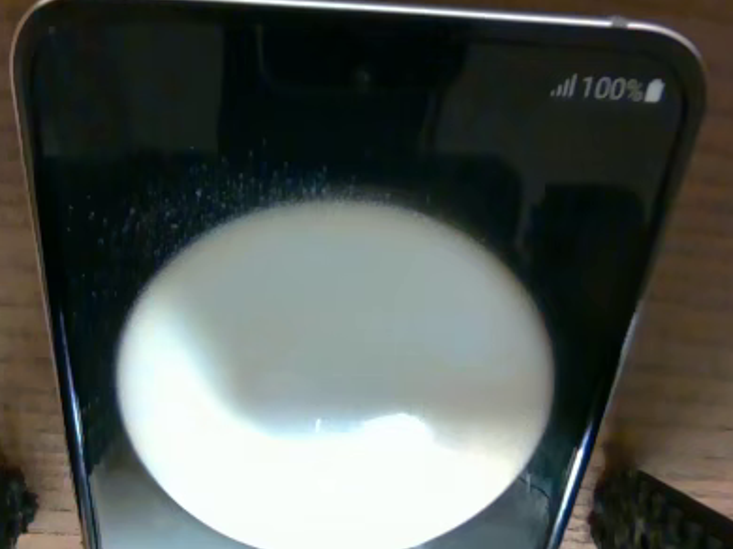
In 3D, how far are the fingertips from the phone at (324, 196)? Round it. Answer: 2 in.
